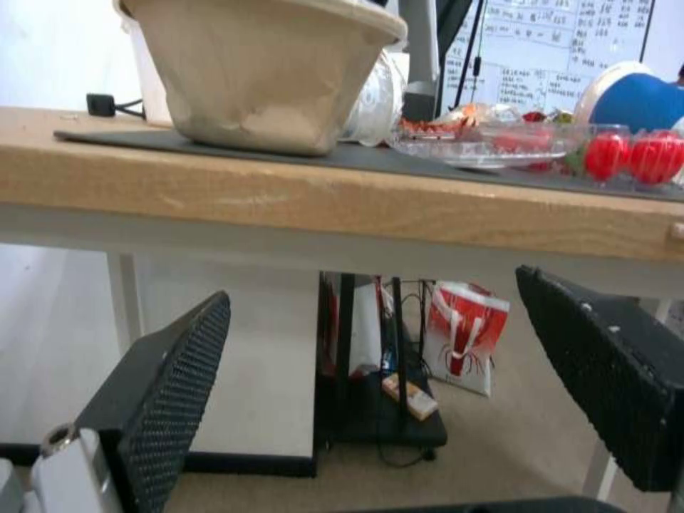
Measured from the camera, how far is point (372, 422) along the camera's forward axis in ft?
3.559

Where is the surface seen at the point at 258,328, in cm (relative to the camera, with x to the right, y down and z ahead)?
(-21.3, 12.4, 88.6)

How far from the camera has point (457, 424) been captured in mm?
1244

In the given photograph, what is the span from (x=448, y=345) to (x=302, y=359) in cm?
72.1

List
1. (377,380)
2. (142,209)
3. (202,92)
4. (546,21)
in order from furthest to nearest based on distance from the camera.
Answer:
1. (546,21)
2. (377,380)
3. (202,92)
4. (142,209)

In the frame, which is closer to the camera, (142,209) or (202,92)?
(142,209)

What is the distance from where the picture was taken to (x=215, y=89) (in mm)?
199

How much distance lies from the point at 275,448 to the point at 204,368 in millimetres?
960

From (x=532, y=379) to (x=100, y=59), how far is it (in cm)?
174.1

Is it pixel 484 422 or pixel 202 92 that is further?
pixel 484 422

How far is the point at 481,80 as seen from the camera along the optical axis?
7.953ft

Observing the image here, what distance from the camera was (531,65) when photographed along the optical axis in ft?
7.893

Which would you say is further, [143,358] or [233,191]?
[233,191]

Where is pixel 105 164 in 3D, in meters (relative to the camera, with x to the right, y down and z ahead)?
(-0.114, -0.036, 0.165)

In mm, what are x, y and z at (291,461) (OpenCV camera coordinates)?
(-143, 420, 980)

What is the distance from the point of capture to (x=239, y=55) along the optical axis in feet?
0.604

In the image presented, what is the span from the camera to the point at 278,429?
0.960 meters

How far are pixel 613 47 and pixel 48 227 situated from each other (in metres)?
3.213

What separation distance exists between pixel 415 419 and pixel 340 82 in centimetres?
105.3

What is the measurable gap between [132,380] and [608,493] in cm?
124.7

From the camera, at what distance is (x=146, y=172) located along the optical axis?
6.57 inches

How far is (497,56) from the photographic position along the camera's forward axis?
238.9cm

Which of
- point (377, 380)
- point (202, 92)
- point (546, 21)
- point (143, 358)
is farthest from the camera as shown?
point (546, 21)
